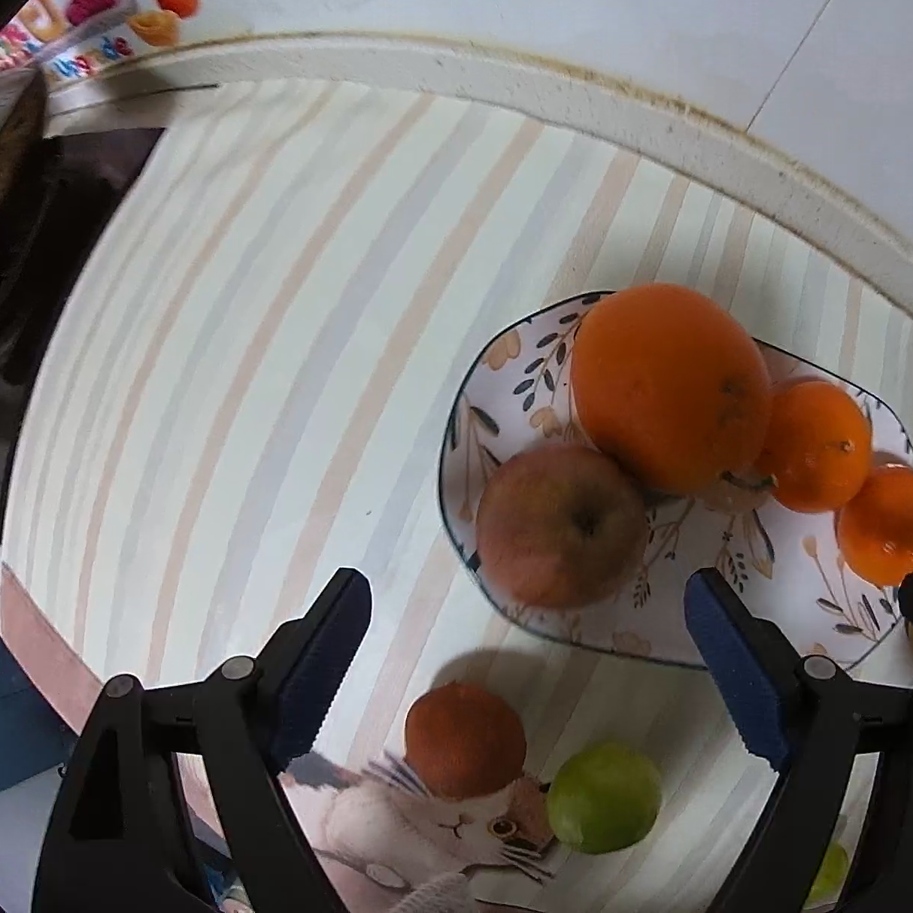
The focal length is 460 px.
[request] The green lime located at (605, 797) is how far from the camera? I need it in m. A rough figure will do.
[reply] About 0.15 m.
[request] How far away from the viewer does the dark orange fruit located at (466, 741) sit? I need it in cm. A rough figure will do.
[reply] The depth is 15 cm.
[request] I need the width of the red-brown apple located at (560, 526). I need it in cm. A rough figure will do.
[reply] 6 cm, roughly.
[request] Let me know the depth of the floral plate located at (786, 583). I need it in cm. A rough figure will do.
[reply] Maybe 21 cm.
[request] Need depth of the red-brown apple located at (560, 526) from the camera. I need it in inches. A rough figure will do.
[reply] Depth: 6 in.
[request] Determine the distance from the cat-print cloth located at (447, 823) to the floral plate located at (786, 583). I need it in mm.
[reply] That's roughly 225 mm.
